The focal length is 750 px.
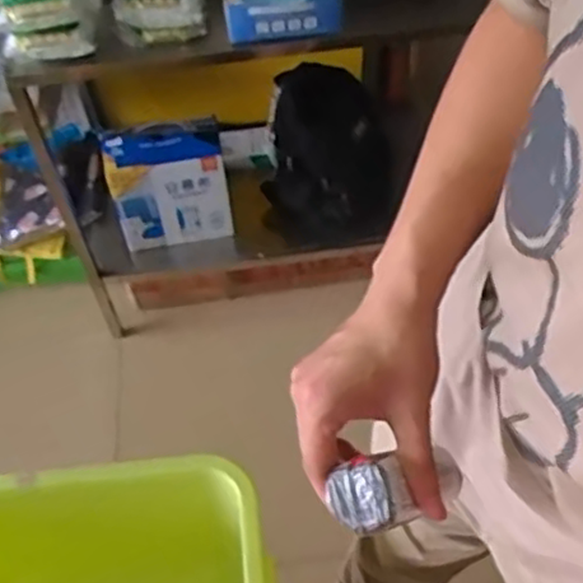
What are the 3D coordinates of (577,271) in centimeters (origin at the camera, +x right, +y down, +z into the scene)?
(13.1, -0.9, 34.5)

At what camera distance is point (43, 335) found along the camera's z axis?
1.879 metres

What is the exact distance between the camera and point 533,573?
25.12 inches

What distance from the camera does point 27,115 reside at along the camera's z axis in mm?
1296

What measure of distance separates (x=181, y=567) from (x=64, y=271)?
0.911 meters

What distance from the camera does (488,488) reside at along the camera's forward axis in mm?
601

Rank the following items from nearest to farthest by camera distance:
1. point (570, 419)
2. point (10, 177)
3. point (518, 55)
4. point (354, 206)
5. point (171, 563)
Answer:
point (570, 419)
point (518, 55)
point (171, 563)
point (354, 206)
point (10, 177)

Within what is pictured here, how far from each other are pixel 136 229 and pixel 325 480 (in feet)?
4.049

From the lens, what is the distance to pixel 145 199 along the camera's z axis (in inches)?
61.51

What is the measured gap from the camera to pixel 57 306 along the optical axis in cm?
192.8

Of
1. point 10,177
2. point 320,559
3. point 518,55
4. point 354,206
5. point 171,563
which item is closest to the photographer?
point 518,55

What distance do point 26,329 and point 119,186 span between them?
0.598 m

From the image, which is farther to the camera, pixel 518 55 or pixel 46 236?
pixel 46 236

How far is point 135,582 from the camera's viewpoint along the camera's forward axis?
1.198 metres

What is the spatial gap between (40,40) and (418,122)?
858mm

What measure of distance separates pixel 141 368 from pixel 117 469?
994mm

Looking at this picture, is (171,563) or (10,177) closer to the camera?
(171,563)

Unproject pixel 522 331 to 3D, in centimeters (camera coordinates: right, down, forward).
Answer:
(12.6, 2.2, 41.2)

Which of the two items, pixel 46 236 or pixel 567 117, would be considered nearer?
pixel 567 117

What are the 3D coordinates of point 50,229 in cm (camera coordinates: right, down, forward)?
(-55.9, -14.4, 172.3)

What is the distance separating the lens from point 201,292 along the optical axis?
185.8 centimetres

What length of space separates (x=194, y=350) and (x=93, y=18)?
960 mm

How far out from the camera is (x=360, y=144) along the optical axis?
5.187 ft
